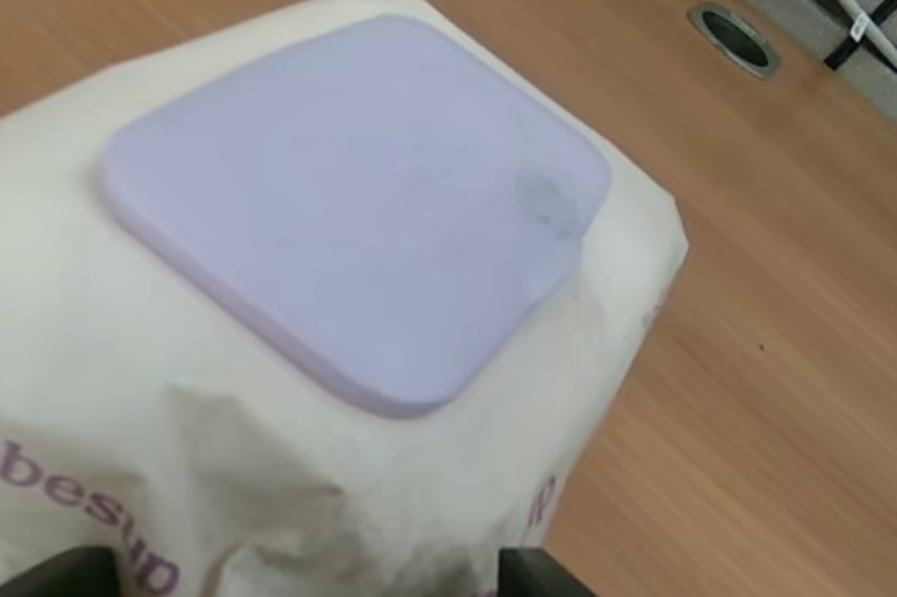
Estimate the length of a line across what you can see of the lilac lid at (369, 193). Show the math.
True span ≈ 6.8 cm
Endpoints: (227, 76), (523, 320)
Span in pixels = sqrt((523 - 227)^2 + (320 - 76)^2) = 384 px
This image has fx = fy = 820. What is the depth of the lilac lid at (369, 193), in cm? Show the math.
Depth = focal length * true span / span in pixels = 820 * 6.8 / 384 = 14.5 cm
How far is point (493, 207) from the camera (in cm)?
15.6
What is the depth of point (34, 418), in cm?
12.3
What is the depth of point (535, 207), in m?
0.16
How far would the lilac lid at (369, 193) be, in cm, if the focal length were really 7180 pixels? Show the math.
Depth = focal length * true span / span in pixels = 7180 * 6.8 / 384 = 127.1 cm
